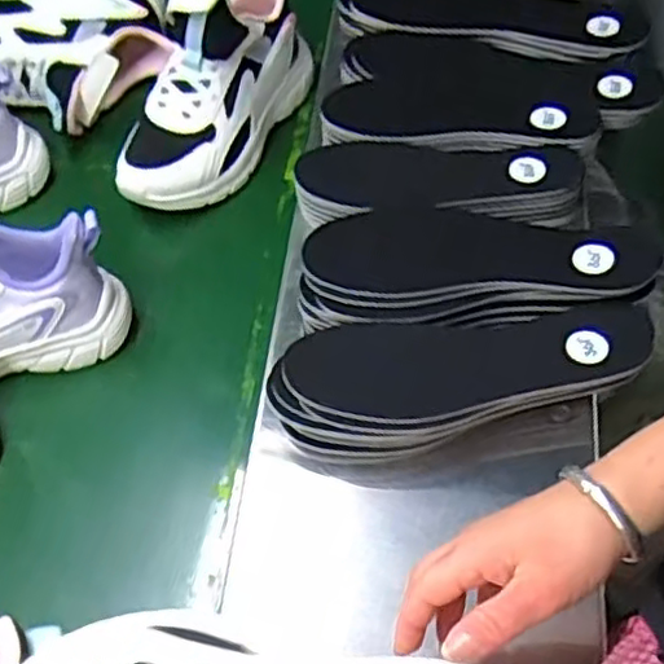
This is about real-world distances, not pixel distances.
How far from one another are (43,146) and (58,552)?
410 mm

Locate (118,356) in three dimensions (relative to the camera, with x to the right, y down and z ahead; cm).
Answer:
(-17.2, 2.4, 64.8)

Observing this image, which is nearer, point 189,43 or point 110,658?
point 110,658

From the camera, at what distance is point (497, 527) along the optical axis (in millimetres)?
365

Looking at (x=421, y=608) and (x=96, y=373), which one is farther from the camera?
(x=96, y=373)

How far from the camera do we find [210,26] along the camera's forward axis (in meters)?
0.70

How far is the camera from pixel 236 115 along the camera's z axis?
29.55 inches

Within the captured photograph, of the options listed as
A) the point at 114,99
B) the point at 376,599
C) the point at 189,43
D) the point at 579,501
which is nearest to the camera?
the point at 579,501

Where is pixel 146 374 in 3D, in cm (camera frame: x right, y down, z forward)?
(-14.9, 3.8, 64.4)

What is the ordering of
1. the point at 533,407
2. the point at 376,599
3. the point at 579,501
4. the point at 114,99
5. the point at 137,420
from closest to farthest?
the point at 579,501 → the point at 376,599 → the point at 533,407 → the point at 137,420 → the point at 114,99

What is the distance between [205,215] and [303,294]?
20.4cm

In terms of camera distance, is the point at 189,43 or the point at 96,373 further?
the point at 189,43

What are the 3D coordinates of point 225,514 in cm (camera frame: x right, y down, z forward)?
(-7.5, 13.0, 54.9)

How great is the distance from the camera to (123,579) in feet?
1.68

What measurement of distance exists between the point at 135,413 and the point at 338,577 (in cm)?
21.8

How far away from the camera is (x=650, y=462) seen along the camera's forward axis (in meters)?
0.35

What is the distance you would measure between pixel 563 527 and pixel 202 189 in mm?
483

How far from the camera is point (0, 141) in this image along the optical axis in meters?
0.73

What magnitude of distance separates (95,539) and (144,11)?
535 millimetres

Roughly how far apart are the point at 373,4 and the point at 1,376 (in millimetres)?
509

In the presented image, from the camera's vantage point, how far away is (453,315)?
0.57 metres

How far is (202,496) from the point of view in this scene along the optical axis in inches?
22.29

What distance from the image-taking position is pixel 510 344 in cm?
56.3
